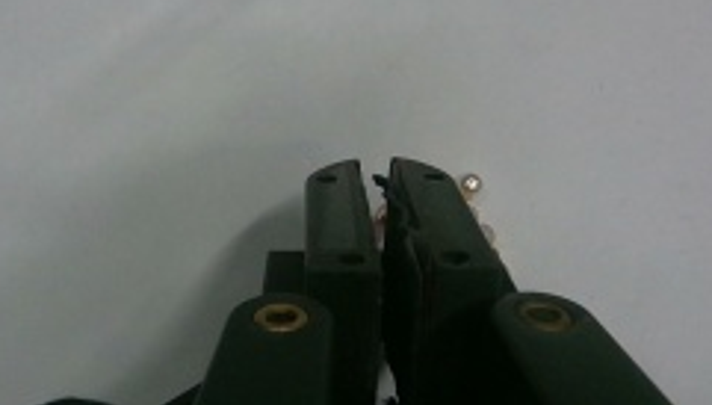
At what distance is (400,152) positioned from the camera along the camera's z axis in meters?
0.12

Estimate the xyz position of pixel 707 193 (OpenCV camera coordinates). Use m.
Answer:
(0.066, -0.002, 0.125)

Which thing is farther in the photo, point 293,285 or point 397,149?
point 397,149

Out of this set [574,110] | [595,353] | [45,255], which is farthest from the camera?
[574,110]

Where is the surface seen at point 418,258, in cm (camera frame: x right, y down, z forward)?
(0.8, 0.7, 8.0)

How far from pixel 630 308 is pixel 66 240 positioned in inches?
3.93

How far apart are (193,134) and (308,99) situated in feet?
0.08

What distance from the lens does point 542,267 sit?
0.383ft

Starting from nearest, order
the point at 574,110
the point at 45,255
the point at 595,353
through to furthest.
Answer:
the point at 595,353, the point at 45,255, the point at 574,110

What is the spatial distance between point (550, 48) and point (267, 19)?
0.06m

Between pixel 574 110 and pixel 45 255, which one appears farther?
pixel 574 110

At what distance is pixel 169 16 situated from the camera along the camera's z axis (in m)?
0.13

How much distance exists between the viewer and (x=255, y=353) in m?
0.07

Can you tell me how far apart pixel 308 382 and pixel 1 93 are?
0.09m

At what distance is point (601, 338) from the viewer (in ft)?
0.23

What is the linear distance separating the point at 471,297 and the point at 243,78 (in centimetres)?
7.0

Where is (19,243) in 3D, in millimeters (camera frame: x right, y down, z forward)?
(-59, 7, 109)

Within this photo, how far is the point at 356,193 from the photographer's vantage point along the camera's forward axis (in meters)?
0.09

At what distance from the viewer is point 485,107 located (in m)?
0.13

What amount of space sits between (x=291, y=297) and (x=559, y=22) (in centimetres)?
9.4

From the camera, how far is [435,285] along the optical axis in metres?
0.08

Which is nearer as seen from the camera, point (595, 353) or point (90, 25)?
point (595, 353)

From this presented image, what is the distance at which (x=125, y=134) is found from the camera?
4.67 inches
